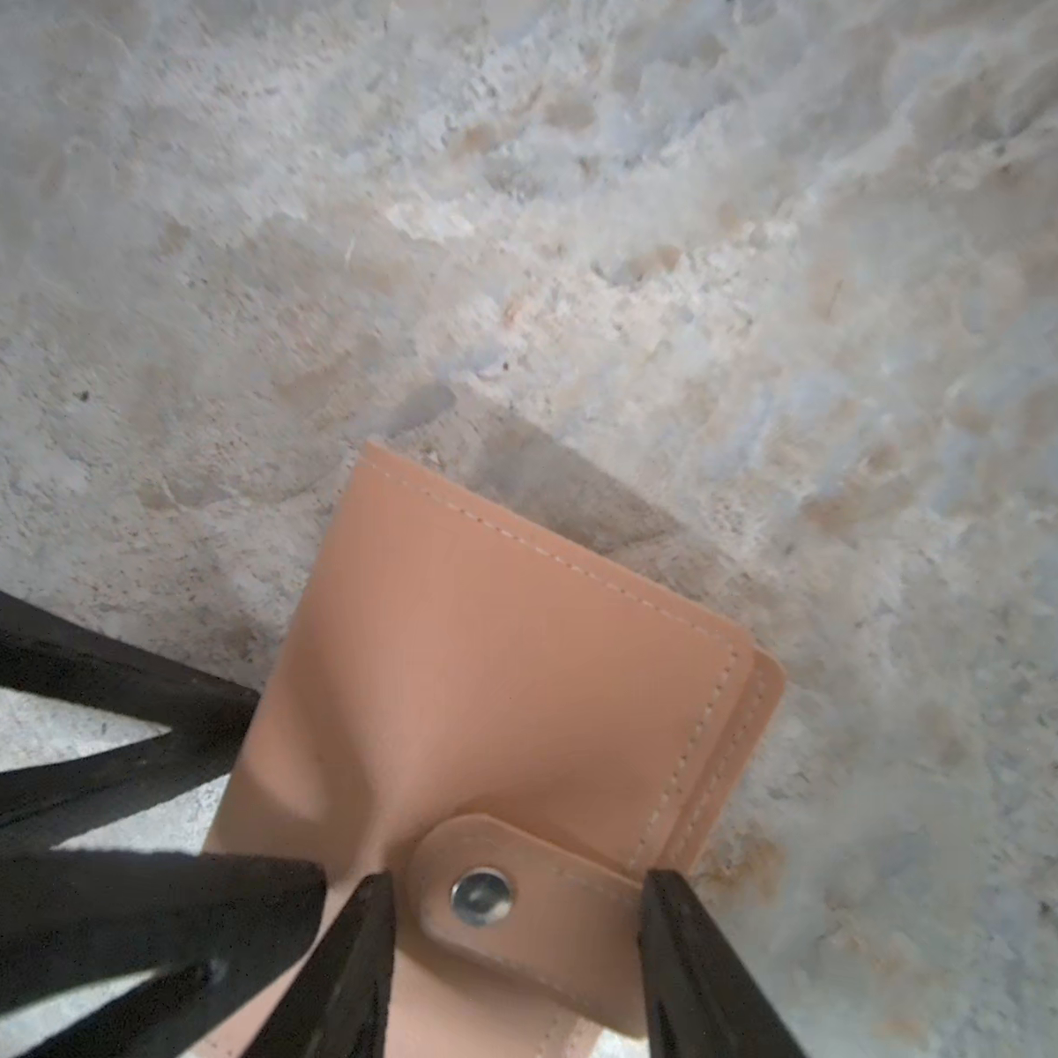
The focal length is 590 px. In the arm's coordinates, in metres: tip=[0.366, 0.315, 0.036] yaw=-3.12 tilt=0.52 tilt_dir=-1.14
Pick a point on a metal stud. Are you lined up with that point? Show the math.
Metal stud: at (481, 894)
Where the gripper would land: (531, 858)
Offset right in the picture ≈ -0.002 m
Offset up in the picture ≈ 0.007 m (measured in the arm's xy plane; from this camera angle, the point appears below the landing spot)
Picture right, in the arm's axes = (cos(yaw), sin(yaw)) = (cos(-3.12), sin(-3.12)) = (-1.000, -0.022)
Picture up, in the arm's axes = (-sin(yaw), cos(yaw)) = (0.022, -1.000)
Move = offset right · picture right + offset up · picture up = -0.002 · (-1.000, -0.022) + 0.007 · (0.022, -1.000) = (0.002, -0.007) m
New position = tip + move = (0.366, 0.315) + (0.002, -0.007) = (0.368, 0.308) m
Distance to move = √(0.002² + (-0.007)²) = 0.007 m
Lined up (within 0.02 m)? 0.007 < 0.02, so yes
